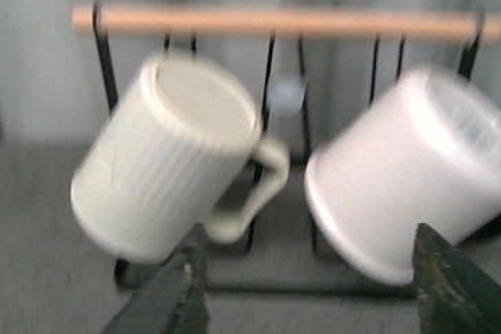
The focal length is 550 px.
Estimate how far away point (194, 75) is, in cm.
30.5
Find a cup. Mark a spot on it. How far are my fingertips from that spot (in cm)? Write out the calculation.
Where the fingertips would meet: at (298, 237), depth: about 10.0 cm
Cup: at (185, 130), depth: about 26.7 cm
Ahead = object depth - fingertip depth = 26.7 - 10.0 = 16.7 cm
Right of the fingertips: about -4.1 cm
Down from the fingertips: about -1.4 cm
Straight-line distance = sqrt(ahead^2 + right^2 + down^2) = sqrt(16.7^2 + (-4.1)^2 + (-1.4)^2) = 17.3 cm
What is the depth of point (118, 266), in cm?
38.5
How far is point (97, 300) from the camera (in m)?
0.371
